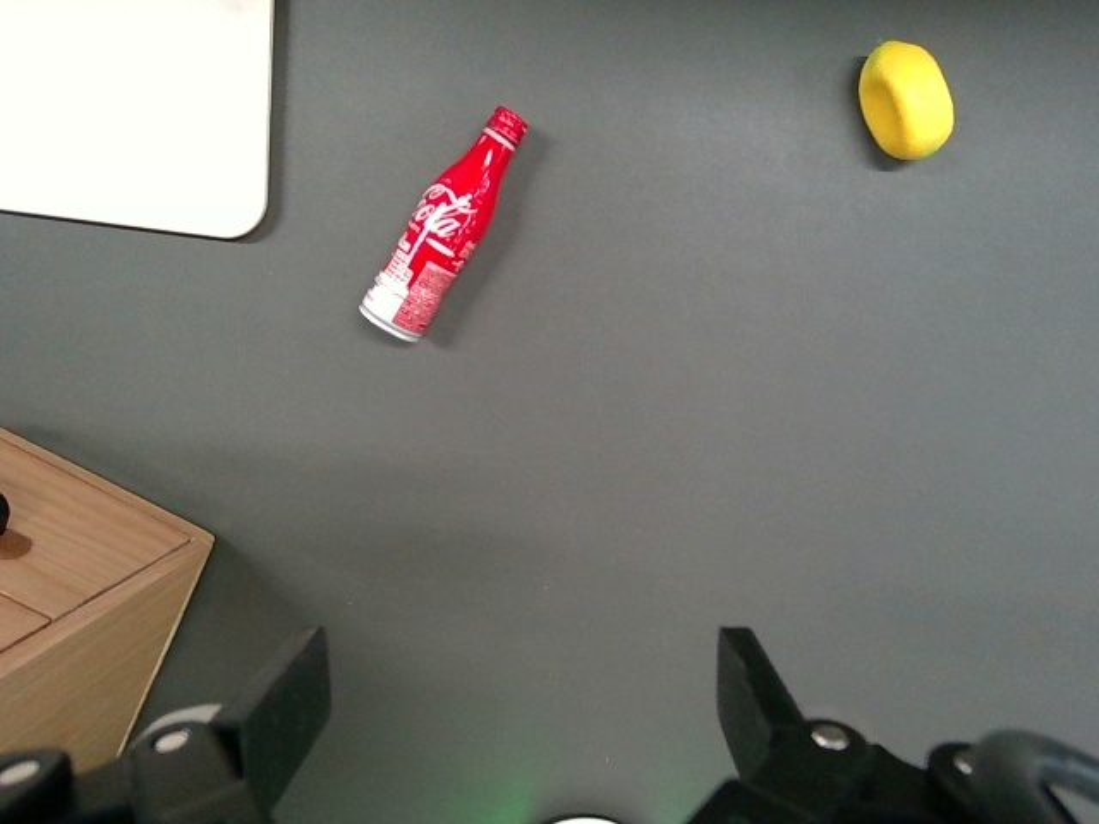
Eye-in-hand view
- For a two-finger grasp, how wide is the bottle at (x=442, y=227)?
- 0.052 m
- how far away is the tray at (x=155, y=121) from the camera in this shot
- 0.523 m
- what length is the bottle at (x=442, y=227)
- 0.186 m
